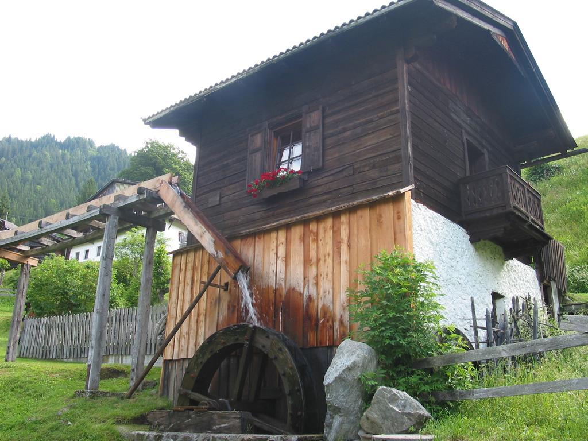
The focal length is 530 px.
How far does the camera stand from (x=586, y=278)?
17.9m

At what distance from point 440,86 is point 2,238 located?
10339 mm

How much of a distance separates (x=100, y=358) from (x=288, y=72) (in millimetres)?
6240

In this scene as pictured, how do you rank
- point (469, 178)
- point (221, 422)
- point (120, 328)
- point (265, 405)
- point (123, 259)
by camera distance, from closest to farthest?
point (221, 422), point (265, 405), point (469, 178), point (120, 328), point (123, 259)

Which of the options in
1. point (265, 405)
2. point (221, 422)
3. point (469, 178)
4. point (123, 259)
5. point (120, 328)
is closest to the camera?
point (221, 422)

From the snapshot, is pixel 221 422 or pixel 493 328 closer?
pixel 221 422

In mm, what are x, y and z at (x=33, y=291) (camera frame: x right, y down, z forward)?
(-10603, 2904, 21391)

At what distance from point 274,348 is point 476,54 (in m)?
6.97

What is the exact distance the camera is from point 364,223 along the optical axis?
7211mm

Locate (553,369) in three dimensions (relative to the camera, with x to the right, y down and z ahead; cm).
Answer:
(327, 188, 664)

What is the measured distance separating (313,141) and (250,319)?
10.8 feet

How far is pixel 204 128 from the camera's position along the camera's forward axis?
11789 mm

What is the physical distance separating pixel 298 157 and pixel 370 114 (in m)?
1.71

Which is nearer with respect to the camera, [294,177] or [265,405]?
[265,405]

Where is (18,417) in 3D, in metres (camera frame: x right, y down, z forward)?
(-3.98, 2.85, 7.60)

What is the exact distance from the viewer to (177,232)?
1476 inches

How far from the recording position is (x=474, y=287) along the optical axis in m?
8.55

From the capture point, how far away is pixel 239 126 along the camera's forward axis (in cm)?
1098

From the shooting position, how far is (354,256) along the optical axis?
716 centimetres

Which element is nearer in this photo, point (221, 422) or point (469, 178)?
point (221, 422)

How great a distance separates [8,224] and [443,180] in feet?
38.7

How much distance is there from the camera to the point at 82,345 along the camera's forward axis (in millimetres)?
15820

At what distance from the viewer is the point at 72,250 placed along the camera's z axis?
42781 millimetres
